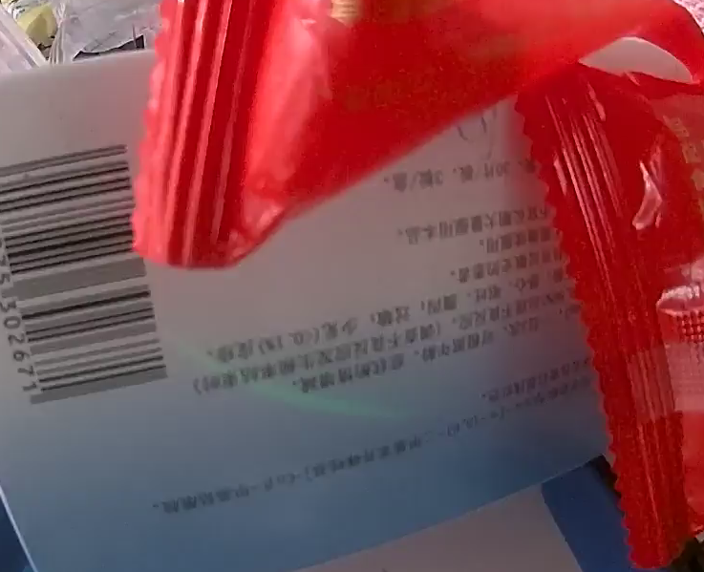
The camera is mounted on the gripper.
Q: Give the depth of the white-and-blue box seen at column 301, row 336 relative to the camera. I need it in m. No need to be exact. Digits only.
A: 0.08
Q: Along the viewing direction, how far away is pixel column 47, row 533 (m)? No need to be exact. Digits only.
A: 0.07
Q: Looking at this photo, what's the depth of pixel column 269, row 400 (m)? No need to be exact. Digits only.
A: 0.08
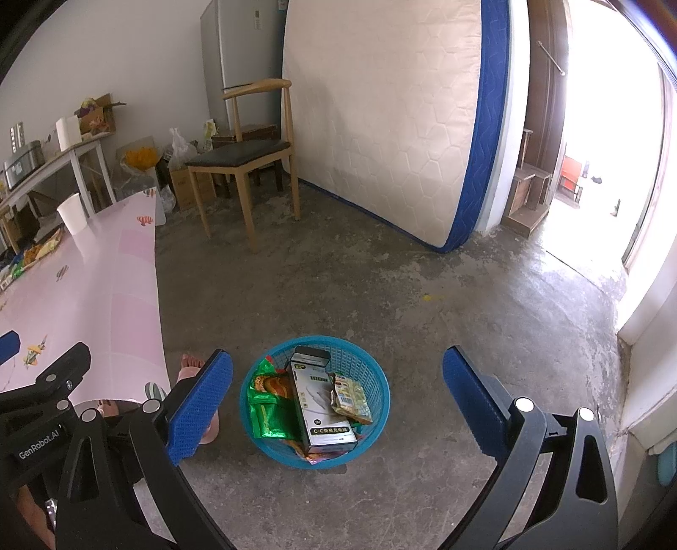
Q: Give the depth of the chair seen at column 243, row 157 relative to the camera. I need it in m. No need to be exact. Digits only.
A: 0.87
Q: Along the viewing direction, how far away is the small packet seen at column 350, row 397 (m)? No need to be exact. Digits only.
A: 0.42
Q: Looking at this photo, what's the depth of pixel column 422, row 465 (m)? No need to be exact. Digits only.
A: 0.46
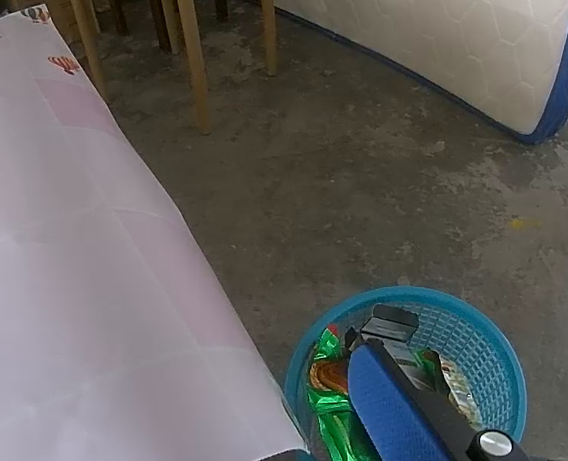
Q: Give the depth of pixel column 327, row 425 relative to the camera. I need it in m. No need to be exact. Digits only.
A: 0.39
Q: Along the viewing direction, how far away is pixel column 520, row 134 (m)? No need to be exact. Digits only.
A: 1.06
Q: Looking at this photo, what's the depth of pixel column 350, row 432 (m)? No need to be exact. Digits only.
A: 0.40
